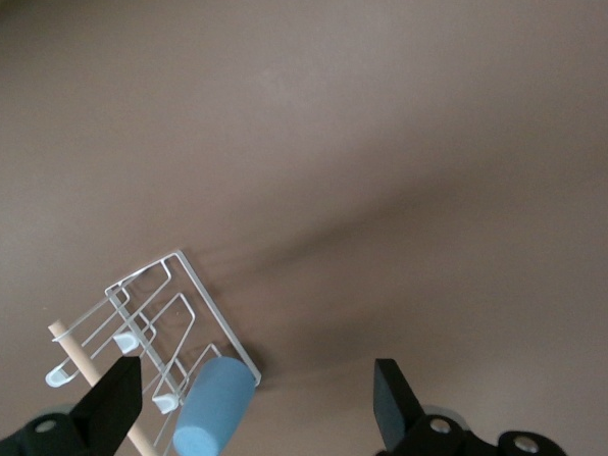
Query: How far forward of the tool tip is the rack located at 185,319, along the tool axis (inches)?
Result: 15.2in
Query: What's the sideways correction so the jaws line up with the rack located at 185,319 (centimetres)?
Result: Left by 13.2cm
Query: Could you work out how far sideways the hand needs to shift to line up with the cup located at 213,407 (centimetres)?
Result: Left by 6.9cm
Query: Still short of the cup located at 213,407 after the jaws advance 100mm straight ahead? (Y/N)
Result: Y
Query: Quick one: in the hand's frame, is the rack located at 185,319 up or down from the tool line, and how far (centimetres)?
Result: Down by 12.0cm
